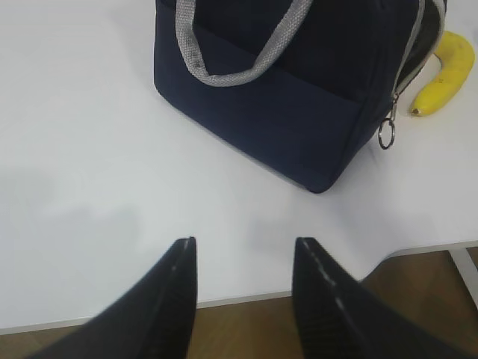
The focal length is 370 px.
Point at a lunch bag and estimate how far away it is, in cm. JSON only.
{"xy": [299, 82], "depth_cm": 27.2}
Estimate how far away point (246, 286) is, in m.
0.284
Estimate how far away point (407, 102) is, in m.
0.426
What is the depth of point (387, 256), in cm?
31.1
